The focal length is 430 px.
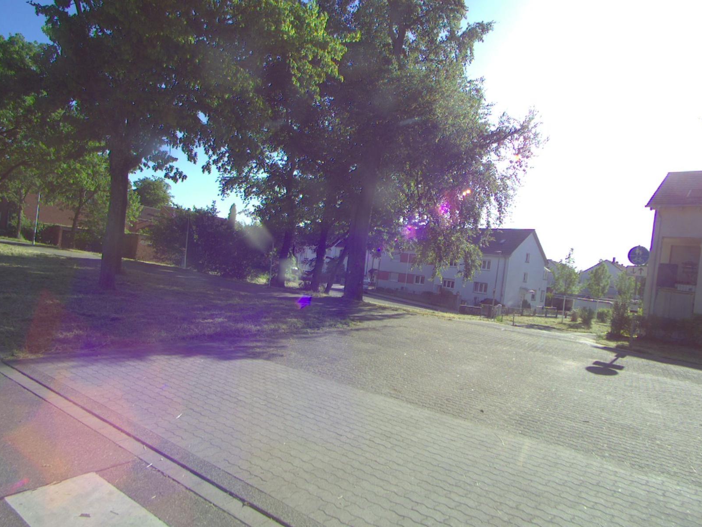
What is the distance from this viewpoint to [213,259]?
93.0 feet

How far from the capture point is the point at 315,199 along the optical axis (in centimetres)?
2346

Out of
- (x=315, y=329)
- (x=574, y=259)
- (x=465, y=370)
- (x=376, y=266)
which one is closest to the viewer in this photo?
(x=465, y=370)

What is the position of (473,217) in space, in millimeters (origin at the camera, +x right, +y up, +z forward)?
(5409, 1951, 19286)

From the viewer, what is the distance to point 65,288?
9701mm

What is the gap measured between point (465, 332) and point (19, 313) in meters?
10.8

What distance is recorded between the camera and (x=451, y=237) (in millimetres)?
23040

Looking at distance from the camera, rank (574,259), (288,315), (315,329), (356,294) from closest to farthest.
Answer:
(315,329)
(288,315)
(356,294)
(574,259)

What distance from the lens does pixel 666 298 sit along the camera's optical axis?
23.4 meters

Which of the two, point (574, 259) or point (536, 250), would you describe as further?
point (536, 250)

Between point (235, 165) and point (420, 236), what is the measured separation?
15050 millimetres

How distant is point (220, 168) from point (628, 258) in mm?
12566

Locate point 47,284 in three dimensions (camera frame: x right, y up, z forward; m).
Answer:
(-7.15, -0.47, 10.04)

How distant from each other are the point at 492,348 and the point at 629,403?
4026 millimetres

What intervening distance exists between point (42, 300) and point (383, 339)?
6.79 m

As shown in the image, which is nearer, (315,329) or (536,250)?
(315,329)

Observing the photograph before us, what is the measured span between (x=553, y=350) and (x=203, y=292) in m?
10.6

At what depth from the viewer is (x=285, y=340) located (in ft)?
26.9

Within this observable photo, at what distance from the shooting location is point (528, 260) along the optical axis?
5257cm

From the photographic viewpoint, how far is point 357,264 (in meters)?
19.1

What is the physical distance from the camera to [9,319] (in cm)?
626

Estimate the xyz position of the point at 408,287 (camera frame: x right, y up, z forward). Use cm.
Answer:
(780, -318, 5876)
